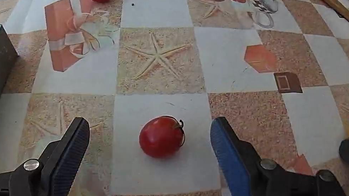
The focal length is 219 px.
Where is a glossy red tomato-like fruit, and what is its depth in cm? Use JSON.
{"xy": [162, 137], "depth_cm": 11.0}
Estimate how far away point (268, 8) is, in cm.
21.3
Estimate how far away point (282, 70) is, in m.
0.16
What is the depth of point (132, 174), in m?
0.11
